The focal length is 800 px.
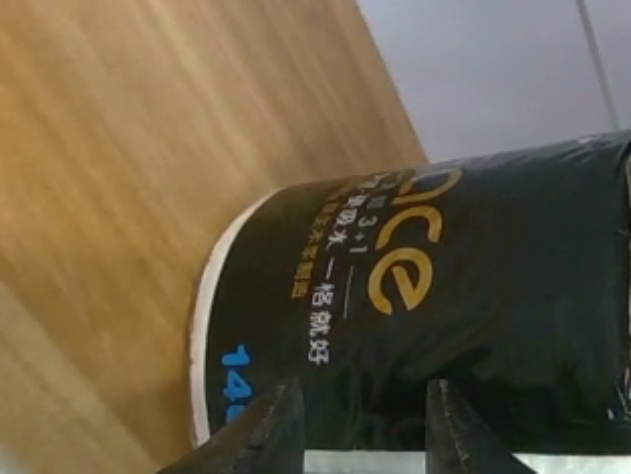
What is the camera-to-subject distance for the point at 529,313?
147 mm

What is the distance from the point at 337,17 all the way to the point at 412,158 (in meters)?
0.061

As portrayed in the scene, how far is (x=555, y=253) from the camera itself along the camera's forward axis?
150 millimetres

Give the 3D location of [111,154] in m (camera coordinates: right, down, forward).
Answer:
(-0.046, -0.018, 0.187)

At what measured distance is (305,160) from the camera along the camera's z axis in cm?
24.6

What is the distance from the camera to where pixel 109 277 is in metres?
0.181

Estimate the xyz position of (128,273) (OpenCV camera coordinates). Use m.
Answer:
(-0.042, 0.009, 0.185)

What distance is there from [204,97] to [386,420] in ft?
0.333

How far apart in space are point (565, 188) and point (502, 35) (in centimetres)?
23.9

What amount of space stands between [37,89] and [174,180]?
40 millimetres

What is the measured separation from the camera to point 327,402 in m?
0.167

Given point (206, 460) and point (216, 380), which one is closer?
point (206, 460)

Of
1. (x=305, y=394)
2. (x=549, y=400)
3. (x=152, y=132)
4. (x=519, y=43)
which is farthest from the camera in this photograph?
(x=519, y=43)

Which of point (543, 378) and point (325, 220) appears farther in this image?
point (325, 220)

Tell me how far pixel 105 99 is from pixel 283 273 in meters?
0.056

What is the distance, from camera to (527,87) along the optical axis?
1.234ft

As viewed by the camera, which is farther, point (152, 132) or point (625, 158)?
point (152, 132)

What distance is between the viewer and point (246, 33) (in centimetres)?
23.1

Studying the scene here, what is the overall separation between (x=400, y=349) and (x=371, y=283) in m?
0.017

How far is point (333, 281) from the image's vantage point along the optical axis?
176mm

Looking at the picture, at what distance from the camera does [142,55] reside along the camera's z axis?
0.650 feet

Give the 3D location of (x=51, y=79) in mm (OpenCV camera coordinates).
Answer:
(-56, -33, 177)

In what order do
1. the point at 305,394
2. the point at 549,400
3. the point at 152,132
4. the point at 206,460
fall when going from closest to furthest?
the point at 206,460
the point at 549,400
the point at 305,394
the point at 152,132
